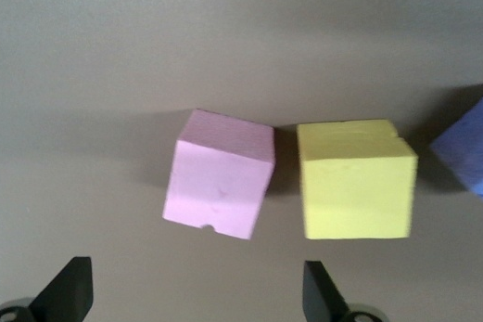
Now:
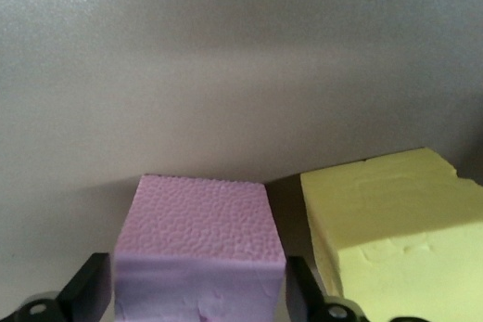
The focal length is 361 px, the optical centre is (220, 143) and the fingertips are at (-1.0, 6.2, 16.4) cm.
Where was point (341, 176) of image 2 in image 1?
[323, 128]
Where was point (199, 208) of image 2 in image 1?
[228, 131]
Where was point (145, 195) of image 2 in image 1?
[196, 119]
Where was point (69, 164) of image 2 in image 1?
[150, 95]
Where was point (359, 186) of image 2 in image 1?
[332, 134]
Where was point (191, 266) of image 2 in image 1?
[218, 157]
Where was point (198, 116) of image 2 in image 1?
[236, 75]
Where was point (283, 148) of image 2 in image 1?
[289, 106]
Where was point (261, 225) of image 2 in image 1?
[265, 146]
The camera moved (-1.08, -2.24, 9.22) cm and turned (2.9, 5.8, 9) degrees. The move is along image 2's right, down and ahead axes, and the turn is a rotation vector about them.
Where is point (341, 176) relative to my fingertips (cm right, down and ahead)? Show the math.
Match in image 1: (323, 128)
Lens distortion: small
With the camera's turn undone = (323, 128) rotated by (-2.9, -5.8, -9) degrees = (282, 134)
Parallax in x = 282 - 341 = -59 px
Pixels from centre = 282 - 220 = 62 px
Depth = (focal length * move right - pixels from centre * move ahead) / parallax = (361 * (-1.08) - 62 * 9.22) / (-59) = (-389.88 - 571.64) / (-59) = -961.52 / (-59) = 16.3 cm
Right of the camera = (x - centre x) * depth / focal length = (341 - 220) * 16.3 / 361 = 5.5 cm
Down from the camera = (y - centre y) * depth / focal length = (176 - 143) * 16.3 / 361 = 1.5 cm
Offset = (right, down, depth) - fingertips = (5.5, 1.5, 16.3) - (-1.0, 6.2, 16.4) = (6.5, -4.7, -0.1) cm
Between the fingers? no
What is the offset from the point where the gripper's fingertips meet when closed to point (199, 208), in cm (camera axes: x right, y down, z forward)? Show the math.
Match in image 1: (228, 131)
Lens distortion: small
With the camera's turn undone = (228, 131) rotated by (-2.9, -5.8, -9) degrees = (191, 151)
Parallax in y = 151 - 208 = -57 px
Pixels from centre = 151 - 143 = 8 px
Depth = (focal length * move down - pixels from centre * move ahead) / parallax = (361 * (-2.24) - 8 * 9.22) / (-57) = (-808.64 - 73.76) / (-57) = -882.4 / (-57) = 15.5 cm
Right of the camera = (x - centre x) * depth / focal length = (199 - 220) * 15.5 / 361 = -0.9 cm
Down from the camera = (y - centre y) * depth / focal length = (208 - 143) * 15.5 / 361 = 2.8 cm
Offset = (right, down, depth) - fingertips = (-0.9, 2.8, 15.5) - (-1.0, 6.2, 16.4) = (0.1, -3.4, -0.9) cm
Between the fingers? no
